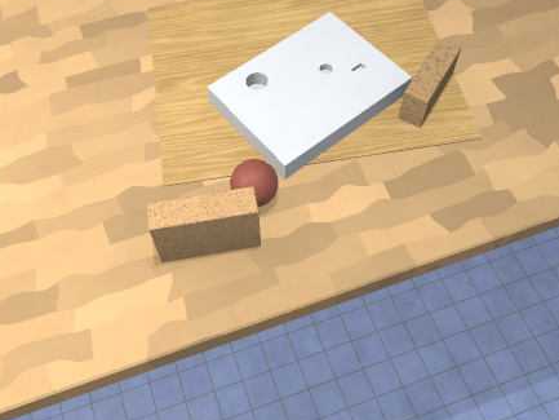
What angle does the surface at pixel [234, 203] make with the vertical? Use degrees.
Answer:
around 90°
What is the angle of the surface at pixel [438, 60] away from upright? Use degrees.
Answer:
around 90°
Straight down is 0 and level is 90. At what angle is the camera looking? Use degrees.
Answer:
around 29°
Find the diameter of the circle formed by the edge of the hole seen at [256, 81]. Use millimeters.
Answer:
around 22 millimetres
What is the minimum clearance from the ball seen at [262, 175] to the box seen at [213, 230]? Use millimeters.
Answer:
around 6 millimetres
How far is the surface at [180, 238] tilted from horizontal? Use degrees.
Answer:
around 90°
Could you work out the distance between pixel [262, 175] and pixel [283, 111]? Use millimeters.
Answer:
around 84 millimetres
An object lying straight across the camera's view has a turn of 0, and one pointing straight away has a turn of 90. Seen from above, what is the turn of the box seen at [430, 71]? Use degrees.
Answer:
around 59°
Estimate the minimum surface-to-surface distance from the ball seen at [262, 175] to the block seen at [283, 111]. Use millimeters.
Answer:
around 10 millimetres
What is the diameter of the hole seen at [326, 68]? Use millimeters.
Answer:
around 13 millimetres
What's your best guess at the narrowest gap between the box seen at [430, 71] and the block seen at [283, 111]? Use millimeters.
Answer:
around 5 millimetres
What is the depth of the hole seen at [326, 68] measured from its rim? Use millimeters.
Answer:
around 8 millimetres
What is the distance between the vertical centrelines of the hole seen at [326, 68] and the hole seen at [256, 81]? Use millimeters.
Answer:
around 70 millimetres
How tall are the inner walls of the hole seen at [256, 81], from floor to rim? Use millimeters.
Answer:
around 17 millimetres
